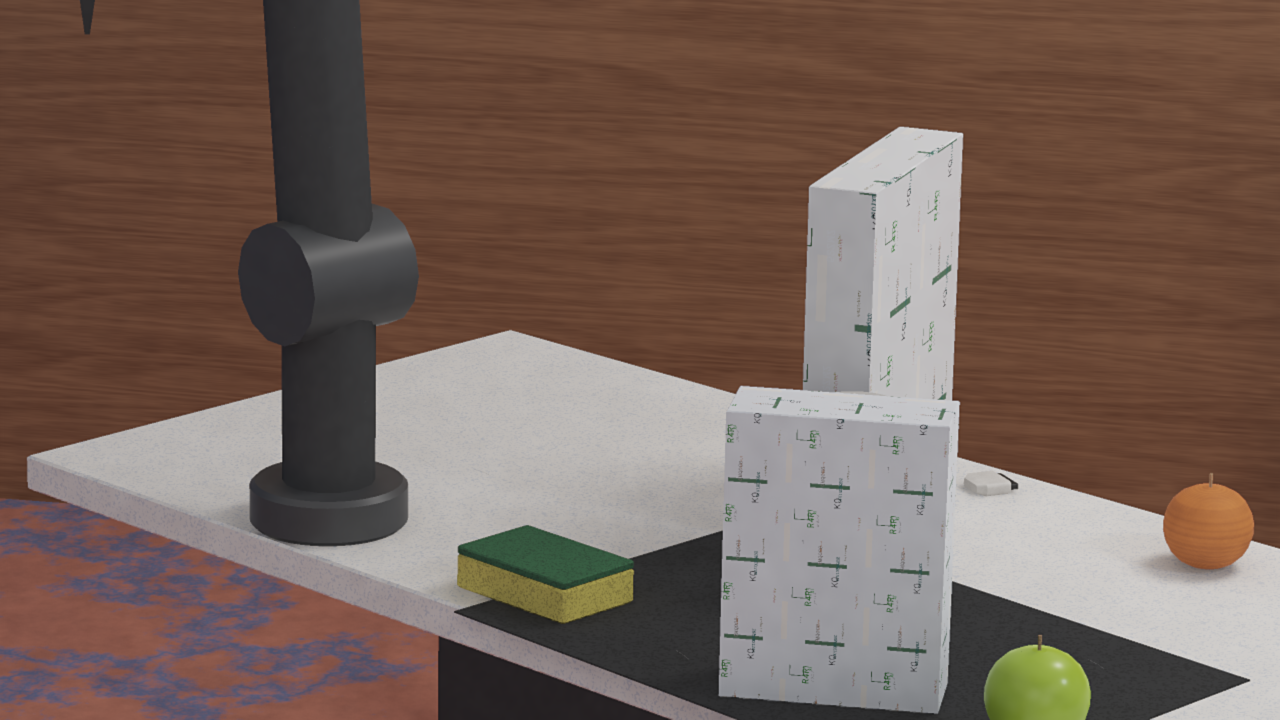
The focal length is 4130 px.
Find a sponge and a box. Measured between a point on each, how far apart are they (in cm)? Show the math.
Sponge: at (545, 574), depth ≈ 293.1 cm
Box: at (838, 548), depth ≈ 274.9 cm
Gap across the image ≈ 20.1 cm
Depth gap = 293.1 - 274.9 = 18.2 cm
Straight-line distance = sqrt(gap across the image^2 + depth gap^2) = sqrt(20.1^2 + 18.2^2) = 27.1 cm
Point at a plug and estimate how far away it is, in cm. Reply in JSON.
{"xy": [989, 483], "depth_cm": 322.9}
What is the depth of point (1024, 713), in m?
2.68
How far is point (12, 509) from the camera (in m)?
5.89
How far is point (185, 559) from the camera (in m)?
5.69
